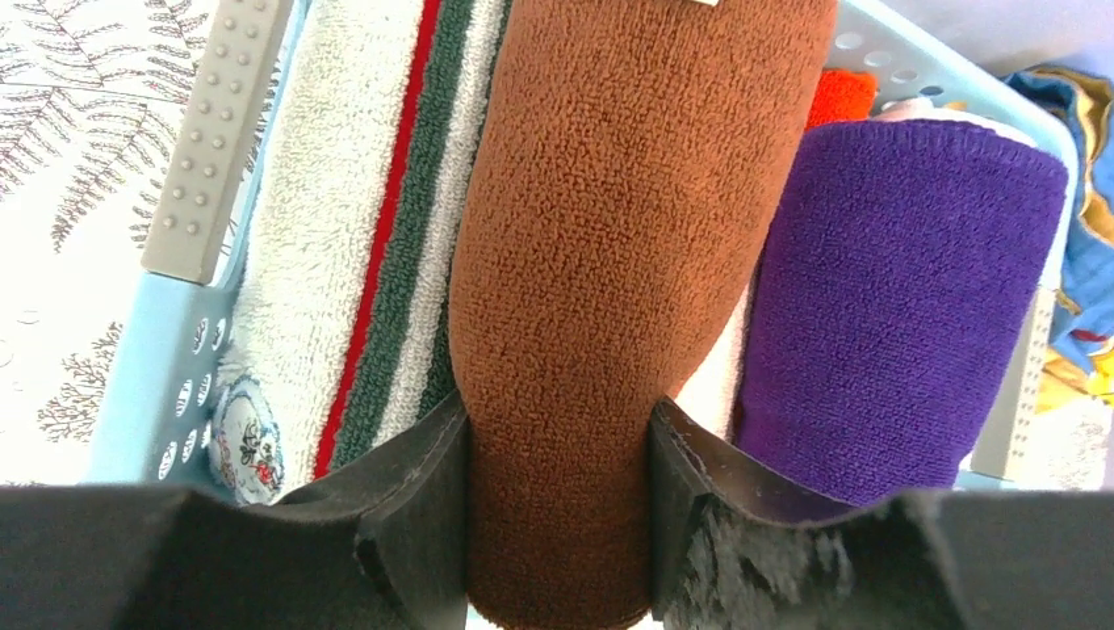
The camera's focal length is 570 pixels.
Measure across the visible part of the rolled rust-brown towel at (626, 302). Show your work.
Real size ≈ 5.9 cm
Opposite edges: (456, 254), (721, 329)
Size in the image = sqrt((721 - 456)^2 + (329 - 254)^2) = 275 px
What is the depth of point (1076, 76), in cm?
29.8
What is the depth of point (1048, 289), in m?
0.22
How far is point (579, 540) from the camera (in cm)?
11.6
